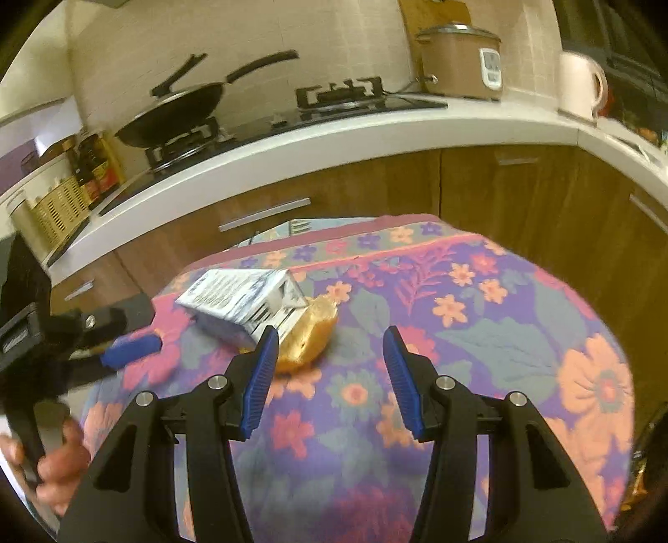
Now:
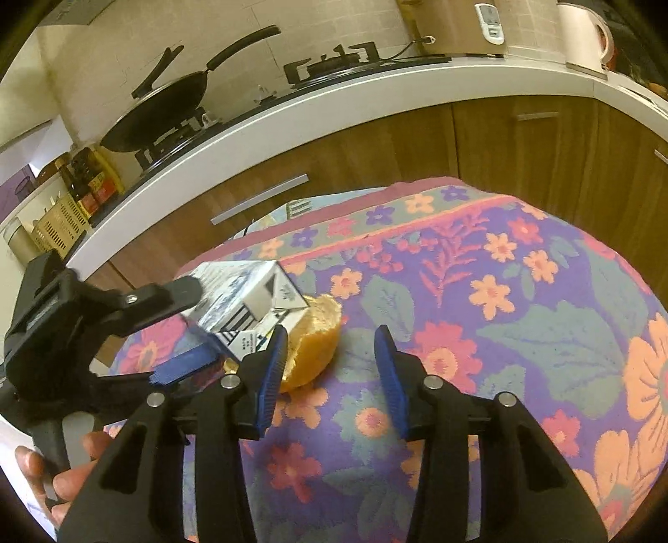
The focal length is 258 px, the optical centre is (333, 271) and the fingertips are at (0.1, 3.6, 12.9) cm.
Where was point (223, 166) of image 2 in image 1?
[236, 181]
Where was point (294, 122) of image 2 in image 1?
[305, 152]
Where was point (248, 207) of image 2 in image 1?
[254, 220]
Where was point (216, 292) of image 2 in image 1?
[237, 293]
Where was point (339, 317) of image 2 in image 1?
[334, 313]
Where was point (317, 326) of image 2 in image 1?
[315, 321]
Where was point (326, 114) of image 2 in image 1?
[332, 149]
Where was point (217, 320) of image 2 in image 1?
[245, 314]
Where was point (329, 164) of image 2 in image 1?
[329, 192]
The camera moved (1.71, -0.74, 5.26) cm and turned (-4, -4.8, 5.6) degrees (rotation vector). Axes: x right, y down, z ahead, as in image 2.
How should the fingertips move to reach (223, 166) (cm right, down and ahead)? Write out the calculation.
In image 1: (236, 181)
Lens distortion: too large to triangulate
Estimated depth ~ 27.3 cm
Right of the camera ~ -13.3 cm
Down from the camera ~ -12.8 cm
Offset = (right, down, depth) - fingertips = (-13.3, -12.8, 27.3) - (0.1, 3.6, 12.9) = (-13.4, -16.4, 14.4) cm
Between the fingers? no
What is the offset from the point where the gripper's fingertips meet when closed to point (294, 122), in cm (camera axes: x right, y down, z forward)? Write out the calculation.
In image 1: (305, 152)
Lens distortion: too large to triangulate
Estimated depth ~ 25.8 cm
Right of the camera ~ -4.4 cm
Down from the camera ~ -17.2 cm
Offset = (right, down, depth) - fingertips = (-4.4, -17.2, 25.8) - (0.1, 3.6, 12.9) = (-4.5, -20.8, 12.9) cm
Between the fingers? no
